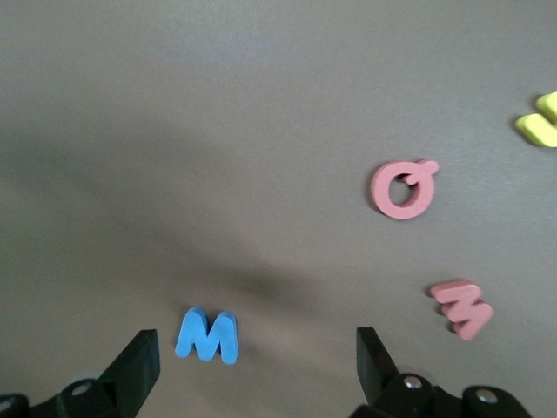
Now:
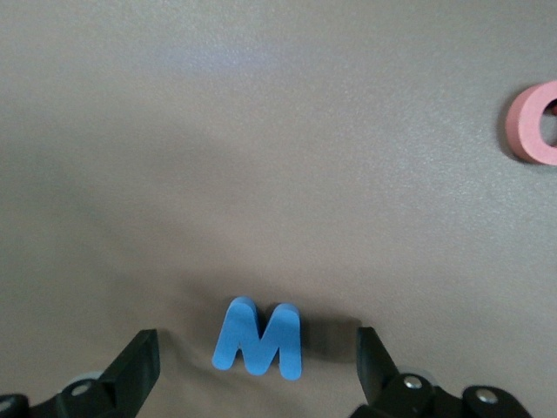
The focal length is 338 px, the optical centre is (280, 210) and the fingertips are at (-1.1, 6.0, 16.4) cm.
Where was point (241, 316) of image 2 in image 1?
[194, 321]
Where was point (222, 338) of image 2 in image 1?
[181, 335]
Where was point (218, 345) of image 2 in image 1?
[178, 340]
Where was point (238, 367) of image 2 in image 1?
[193, 355]
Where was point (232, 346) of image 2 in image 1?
[188, 341]
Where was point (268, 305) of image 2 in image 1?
[214, 312]
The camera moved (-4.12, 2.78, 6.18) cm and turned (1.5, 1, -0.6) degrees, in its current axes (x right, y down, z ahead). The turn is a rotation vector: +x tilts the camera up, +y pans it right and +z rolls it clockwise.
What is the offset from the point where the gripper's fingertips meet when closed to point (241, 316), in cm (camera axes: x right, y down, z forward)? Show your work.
Match in image 1: (194, 321)
Lens distortion: small
Corrected for the turn = (194, 321) rotated by (-1.5, -1, 0.6) degrees = (186, 330)
Shift in x = 186 - 241 = -55 px
Pixels from centre = 186 - 280 = -94 px
Depth = (focal length · move right - pixels from centre · move ahead) / shift = (338 · (-4.12) - (-94) · 6.18) / (-55) = (-1392.56 - (-580.92)) / (-55) = -811.64 / (-55) = 14.8 cm
Right of the camera = (x - centre x) · depth / focal length = (241 - 280) · 14.8 / 338 = -1.7 cm
Down from the camera = (y - centre y) · depth / focal length = (316 - 210) · 14.8 / 338 = 4.6 cm
From the fingertips = (right, down, depth) - fingertips = (-1.7, 4.6, 14.8) - (-1.1, 6.0, 16.4) = (-0.6, -1.4, -1.6) cm
Between the fingers? maybe
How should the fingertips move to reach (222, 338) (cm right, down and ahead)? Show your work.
Match in image 1: (181, 335)
Lens distortion: small
Corrected for the turn = (181, 335) rotated by (-1.5, -1, 0.6) degrees = (172, 345)
Shift in x = 172 - 222 = -50 px
Pixels from centre = 172 - 280 = -108 px
Depth = (focal length · move right - pixels from centre · move ahead) / shift = (338 · (-4.12) - (-108) · 6.18) / (-50) = (-1392.56 - (-667.44)) / (-50) = -725.12 / (-50) = 14.5 cm
Right of the camera = (x - centre x) · depth / focal length = (222 - 280) · 14.5 / 338 = -2.5 cm
Down from the camera = (y - centre y) · depth / focal length = (338 - 210) · 14.5 / 338 = 5.5 cm
From the fingertips = (right, down, depth) - fingertips = (-2.5, 5.5, 14.5) - (-1.1, 6.0, 16.4) = (-1.4, -0.5, -1.9) cm
Between the fingers? yes
